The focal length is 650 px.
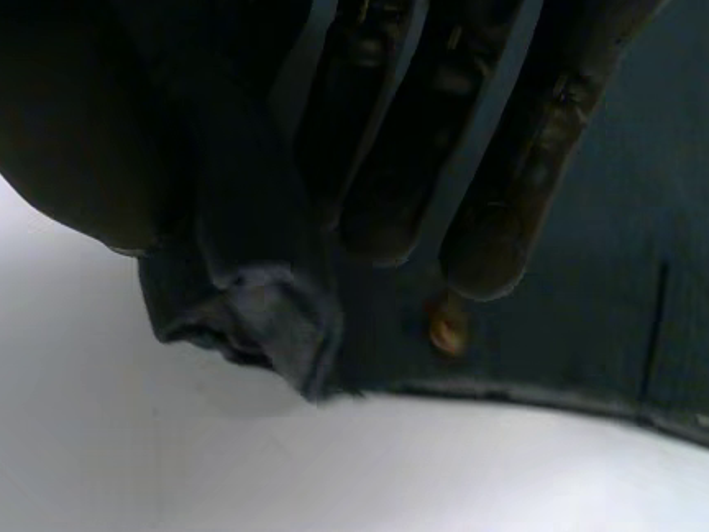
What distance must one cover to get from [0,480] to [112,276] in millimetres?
80

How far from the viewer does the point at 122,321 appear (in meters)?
0.23

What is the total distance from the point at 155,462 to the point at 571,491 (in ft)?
0.51

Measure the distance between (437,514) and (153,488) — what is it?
10.3 cm

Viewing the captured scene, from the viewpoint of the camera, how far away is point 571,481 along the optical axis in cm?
25.1

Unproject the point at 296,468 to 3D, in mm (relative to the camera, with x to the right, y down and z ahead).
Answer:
(-21, 73, 231)

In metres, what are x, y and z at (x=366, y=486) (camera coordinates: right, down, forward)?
(0.004, 0.080, 0.234)

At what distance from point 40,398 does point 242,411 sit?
71 millimetres

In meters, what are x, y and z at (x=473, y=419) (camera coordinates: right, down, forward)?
(0.045, 0.058, 0.250)

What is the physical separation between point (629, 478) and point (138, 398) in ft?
0.62

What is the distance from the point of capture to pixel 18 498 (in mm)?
207

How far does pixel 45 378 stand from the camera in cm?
21.7

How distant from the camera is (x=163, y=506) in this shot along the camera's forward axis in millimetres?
218

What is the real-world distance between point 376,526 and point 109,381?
10.9cm

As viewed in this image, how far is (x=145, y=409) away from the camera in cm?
22.3

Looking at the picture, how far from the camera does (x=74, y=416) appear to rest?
0.22 metres

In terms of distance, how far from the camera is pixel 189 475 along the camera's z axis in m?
0.22

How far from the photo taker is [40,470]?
0.21 metres
